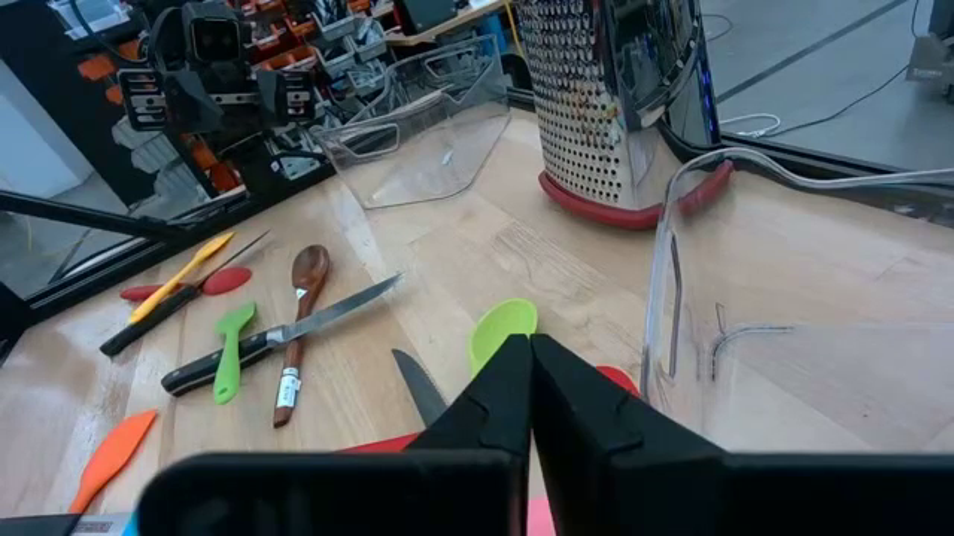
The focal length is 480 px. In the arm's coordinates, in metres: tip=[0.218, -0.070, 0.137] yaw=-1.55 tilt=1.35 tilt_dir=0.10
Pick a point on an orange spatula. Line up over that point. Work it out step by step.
Orange spatula: at (111, 456)
Spot straight below the gripper: below the image
Error right in the image ≈ -0.355 m
Error up in the image ≈ 0.142 m
Image right, in the arm's axes = (cos(yaw), sin(yaw)) = (cos(-1.55), sin(-1.55)) = (0.021, -1.000)
Image up, in the arm's axes = (-sin(yaw), cos(yaw)) = (1.000, 0.021)
Move = error right · image right + error up · image up = -0.355 · (0.021, -1.000) + 0.142 · (1.000, 0.021) = (0.135, 0.358) m
Target = tip + move = (0.218, -0.070) + (0.135, 0.358) = (0.353, 0.288) m
Distance to move = √(0.135² + 0.358²) = 0.383 m
Lined up before moving (within 0.02 m)? 0.383 ≥ 0.02, so no
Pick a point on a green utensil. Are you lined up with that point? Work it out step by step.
Green utensil: at (509, 320)
Spot straight below the gripper: below the image
Error right in the image ≈ -0.037 m
Error up in the image ≈ 0.174 m
Image right, in the arm's axes = (cos(yaw), sin(yaw)) = (cos(-1.55), sin(-1.55)) = (0.021, -1.000)
Image up, in the arm's axes = (-sin(yaw), cos(yaw)) = (1.000, 0.021)
Move = error right · image right + error up · image up = -0.037 · (0.021, -1.000) + 0.174 · (1.000, 0.021) = (0.173, 0.041) m
Target = tip + move = (0.218, -0.070) + (0.173, 0.041) = (0.391, -0.029) m
Distance to move = √(0.173² + 0.041²) = 0.178 m
Lined up (within 0.02 m)? 0.178 ≥ 0.02, so no
